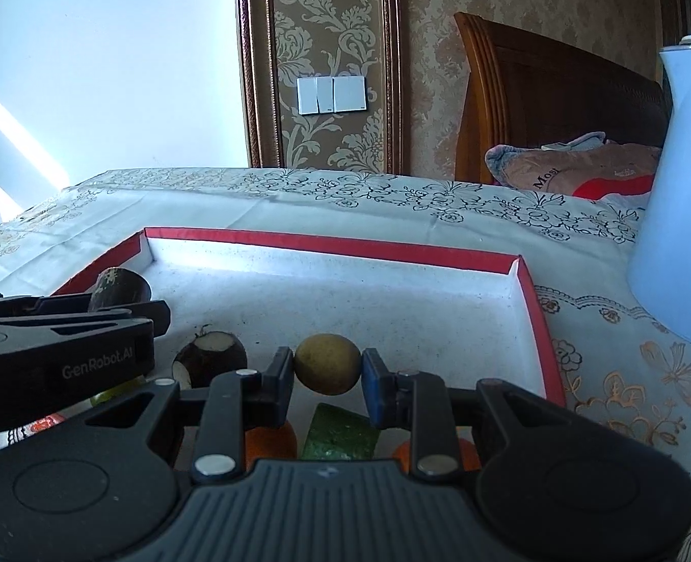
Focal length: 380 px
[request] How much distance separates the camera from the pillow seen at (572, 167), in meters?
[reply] 0.867 meters
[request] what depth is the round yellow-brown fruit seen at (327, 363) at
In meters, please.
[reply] 0.135 meters
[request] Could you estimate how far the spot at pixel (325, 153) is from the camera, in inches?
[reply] 36.0 inches
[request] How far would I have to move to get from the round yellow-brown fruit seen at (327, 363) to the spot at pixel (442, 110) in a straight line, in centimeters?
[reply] 110.5 centimeters
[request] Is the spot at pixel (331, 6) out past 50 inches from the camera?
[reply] No
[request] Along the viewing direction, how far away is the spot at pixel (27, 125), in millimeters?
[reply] 618 millimeters
